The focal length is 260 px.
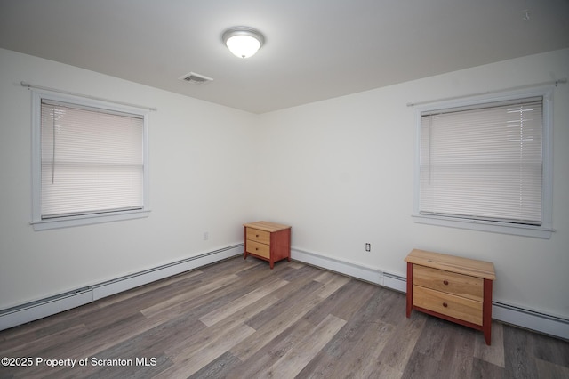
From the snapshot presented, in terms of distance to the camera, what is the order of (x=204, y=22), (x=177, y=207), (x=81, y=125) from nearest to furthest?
(x=204, y=22), (x=81, y=125), (x=177, y=207)

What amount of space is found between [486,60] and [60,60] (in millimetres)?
4159

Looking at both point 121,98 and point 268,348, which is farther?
point 121,98

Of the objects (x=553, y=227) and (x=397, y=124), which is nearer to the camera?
(x=553, y=227)

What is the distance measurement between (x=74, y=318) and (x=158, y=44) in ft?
8.92

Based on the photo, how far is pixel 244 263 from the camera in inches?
161

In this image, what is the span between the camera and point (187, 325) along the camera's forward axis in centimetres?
244

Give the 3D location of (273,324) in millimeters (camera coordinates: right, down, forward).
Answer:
(-106, 1290, 2463)

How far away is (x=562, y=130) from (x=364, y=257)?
7.53 ft

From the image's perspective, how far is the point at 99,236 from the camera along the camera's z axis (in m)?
2.92

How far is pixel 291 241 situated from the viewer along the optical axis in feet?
14.2

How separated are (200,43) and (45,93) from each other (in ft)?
5.58

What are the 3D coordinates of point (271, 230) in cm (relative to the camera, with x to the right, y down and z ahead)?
(-19, 62, 388)

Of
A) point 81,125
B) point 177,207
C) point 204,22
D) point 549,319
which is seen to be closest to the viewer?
point 204,22

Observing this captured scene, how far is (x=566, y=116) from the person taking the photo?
7.30 feet

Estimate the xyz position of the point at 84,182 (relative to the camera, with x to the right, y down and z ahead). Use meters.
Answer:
(-2.20, -0.07, 2.84)

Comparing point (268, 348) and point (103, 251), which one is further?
point (103, 251)

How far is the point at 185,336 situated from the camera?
7.43 ft

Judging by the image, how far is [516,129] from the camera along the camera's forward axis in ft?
8.09

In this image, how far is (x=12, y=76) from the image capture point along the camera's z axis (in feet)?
7.72

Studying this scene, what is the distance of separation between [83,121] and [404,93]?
3.66 metres

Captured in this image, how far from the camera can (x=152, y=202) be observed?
337cm

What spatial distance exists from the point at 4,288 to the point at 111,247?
0.88m
